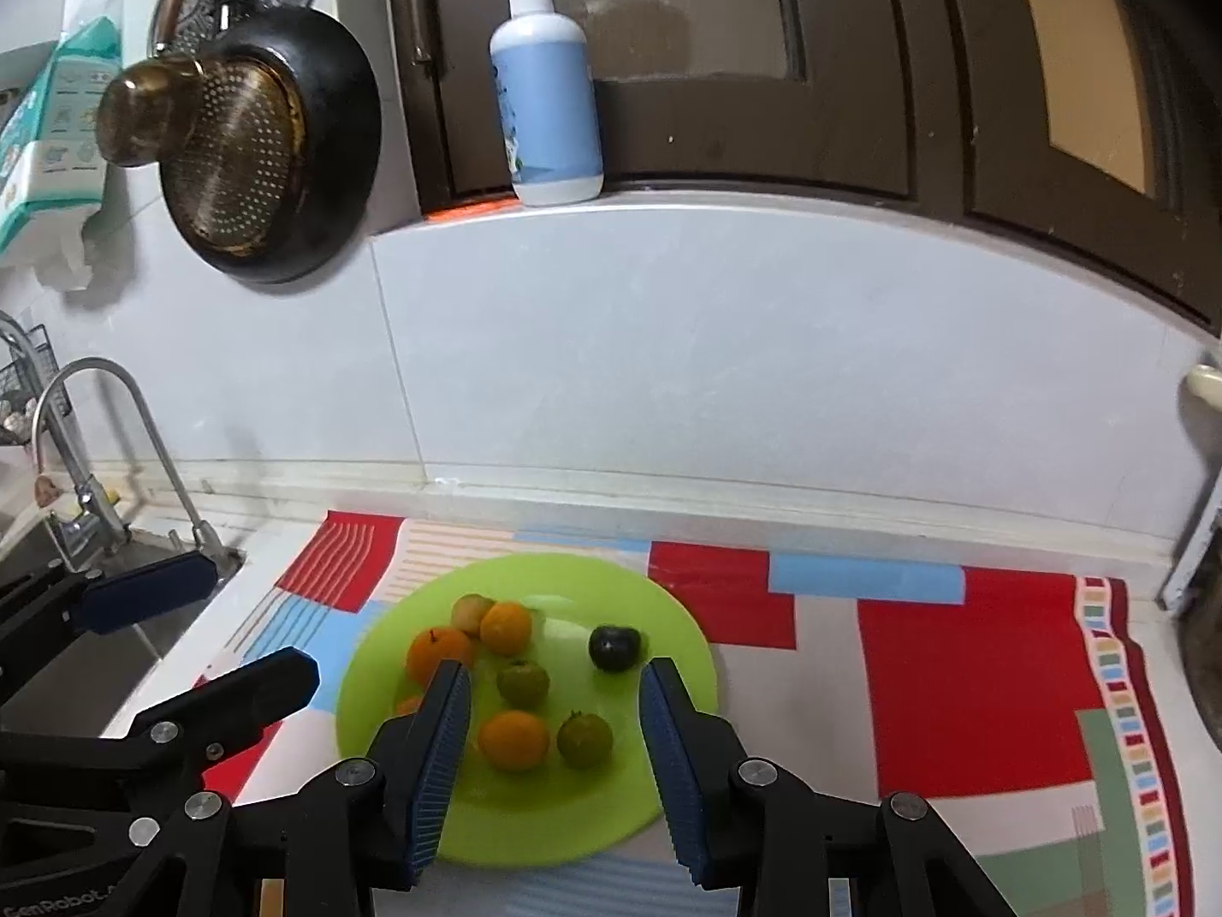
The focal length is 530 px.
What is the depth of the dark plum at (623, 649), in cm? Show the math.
Actual span ≈ 3.1 cm
Edges: (588, 649), (643, 649)
Apparent span = 643 - 588 = 55 px
Depth = focal length · actual span / apparent span = 530 · 3.1 / 55 = 29.9 cm
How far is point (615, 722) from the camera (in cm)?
27.4
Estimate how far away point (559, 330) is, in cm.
31.7
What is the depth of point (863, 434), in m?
0.298
